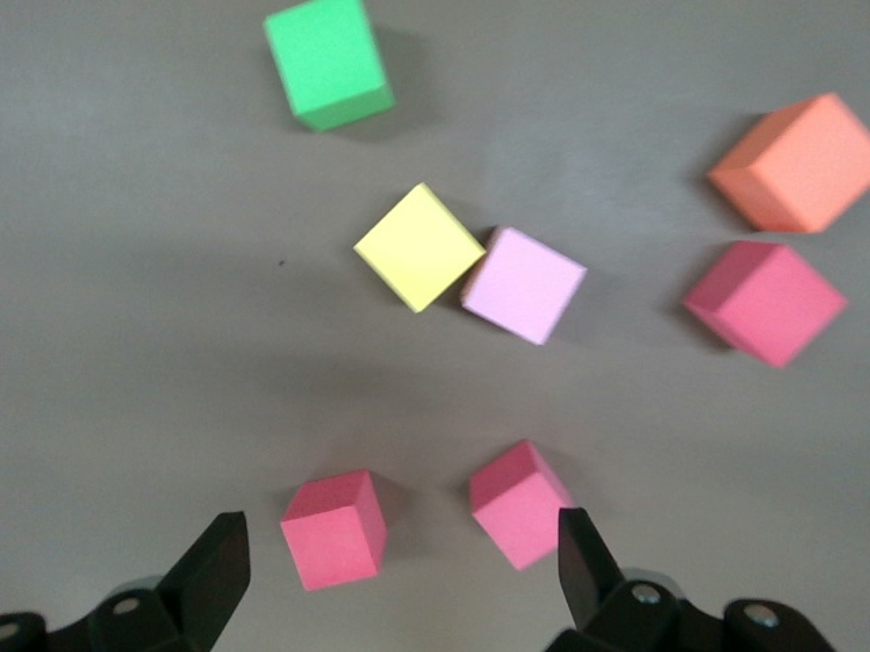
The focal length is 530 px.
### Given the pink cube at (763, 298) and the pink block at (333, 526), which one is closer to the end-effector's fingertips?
pink block

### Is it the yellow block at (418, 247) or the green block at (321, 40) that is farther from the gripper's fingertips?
green block

